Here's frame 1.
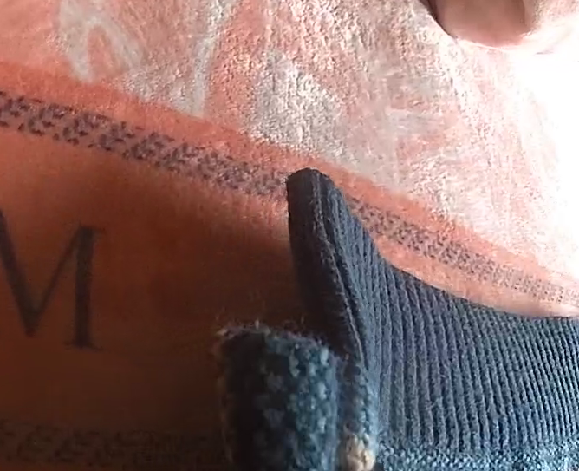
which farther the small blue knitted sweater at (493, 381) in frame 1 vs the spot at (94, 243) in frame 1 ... small blue knitted sweater at (493, 381) in frame 1
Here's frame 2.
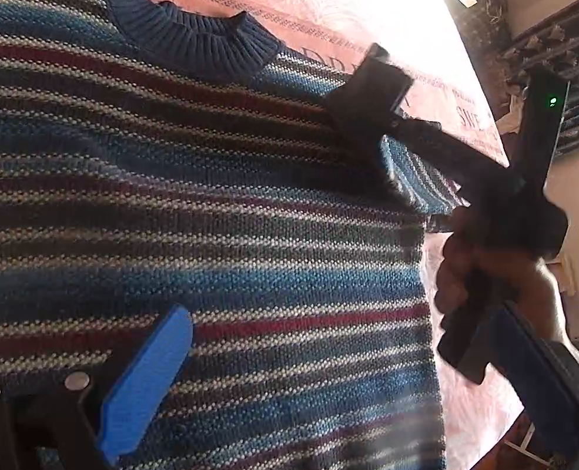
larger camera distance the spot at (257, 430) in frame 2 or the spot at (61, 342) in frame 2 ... spot at (257, 430) in frame 2
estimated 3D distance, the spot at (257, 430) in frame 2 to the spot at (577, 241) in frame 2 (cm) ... 247.4
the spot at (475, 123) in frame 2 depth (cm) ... 68.0
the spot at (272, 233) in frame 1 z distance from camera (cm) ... 21.5
